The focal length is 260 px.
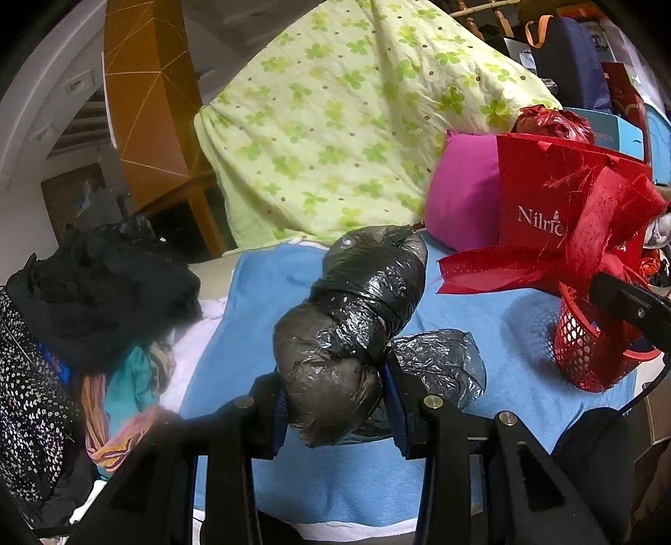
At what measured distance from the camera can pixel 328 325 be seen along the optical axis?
0.10 meters

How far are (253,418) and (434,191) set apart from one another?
2.568 feet

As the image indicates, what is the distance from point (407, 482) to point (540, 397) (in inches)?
9.02

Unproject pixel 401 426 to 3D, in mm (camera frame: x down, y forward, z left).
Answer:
(45, 73, -22)

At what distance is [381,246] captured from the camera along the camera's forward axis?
4.67 inches

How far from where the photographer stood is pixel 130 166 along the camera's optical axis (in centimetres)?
81.9

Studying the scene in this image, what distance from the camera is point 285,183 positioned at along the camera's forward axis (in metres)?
1.00

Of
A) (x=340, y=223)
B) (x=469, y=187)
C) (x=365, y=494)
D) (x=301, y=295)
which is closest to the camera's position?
(x=365, y=494)

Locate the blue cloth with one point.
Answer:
(482,310)

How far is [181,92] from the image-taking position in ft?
2.57

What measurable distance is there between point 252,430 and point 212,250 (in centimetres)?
114.1

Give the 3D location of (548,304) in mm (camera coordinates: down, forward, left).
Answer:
(34, 394, -441)

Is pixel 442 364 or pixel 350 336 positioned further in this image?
pixel 442 364

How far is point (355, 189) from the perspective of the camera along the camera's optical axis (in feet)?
3.34

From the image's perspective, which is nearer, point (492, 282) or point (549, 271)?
point (549, 271)

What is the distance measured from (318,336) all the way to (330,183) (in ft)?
3.41

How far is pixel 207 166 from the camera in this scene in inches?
39.90

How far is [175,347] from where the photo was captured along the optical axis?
644 millimetres
